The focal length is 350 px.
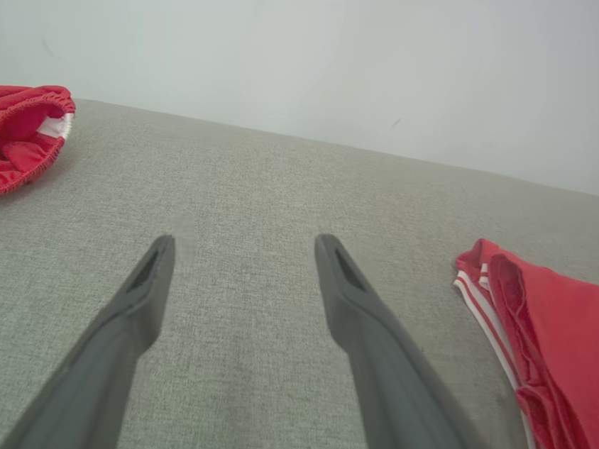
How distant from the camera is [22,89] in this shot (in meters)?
0.244

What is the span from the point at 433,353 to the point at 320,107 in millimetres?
479

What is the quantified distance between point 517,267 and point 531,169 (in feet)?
1.916

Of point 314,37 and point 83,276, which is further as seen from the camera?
point 314,37

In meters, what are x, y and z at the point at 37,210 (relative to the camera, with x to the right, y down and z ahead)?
(-0.183, -0.011, 0.213)

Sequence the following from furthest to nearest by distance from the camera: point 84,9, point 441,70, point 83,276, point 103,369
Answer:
point 441,70, point 84,9, point 83,276, point 103,369

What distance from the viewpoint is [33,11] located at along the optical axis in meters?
0.451

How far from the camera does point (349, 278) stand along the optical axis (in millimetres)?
93

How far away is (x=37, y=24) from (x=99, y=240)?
48.6 cm

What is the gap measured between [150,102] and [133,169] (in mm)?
333

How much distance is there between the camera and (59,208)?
220mm

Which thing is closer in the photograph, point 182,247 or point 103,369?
point 103,369

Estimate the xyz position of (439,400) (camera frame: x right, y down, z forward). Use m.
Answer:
(0.024, 0.031, 0.062)

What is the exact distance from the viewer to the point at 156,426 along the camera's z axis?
14.4cm

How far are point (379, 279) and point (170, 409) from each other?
0.528 ft

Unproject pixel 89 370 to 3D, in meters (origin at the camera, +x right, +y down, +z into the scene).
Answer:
(-0.040, 0.029, 0.059)

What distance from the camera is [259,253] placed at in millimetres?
239

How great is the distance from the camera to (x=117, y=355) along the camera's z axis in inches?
2.60

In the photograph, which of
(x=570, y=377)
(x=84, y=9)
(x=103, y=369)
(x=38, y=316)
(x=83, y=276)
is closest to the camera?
(x=103, y=369)

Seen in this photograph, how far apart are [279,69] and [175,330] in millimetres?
492

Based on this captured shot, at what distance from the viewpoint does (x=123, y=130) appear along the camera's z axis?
0.340 metres

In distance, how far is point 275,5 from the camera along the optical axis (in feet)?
1.668

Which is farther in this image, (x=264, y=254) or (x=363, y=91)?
(x=363, y=91)
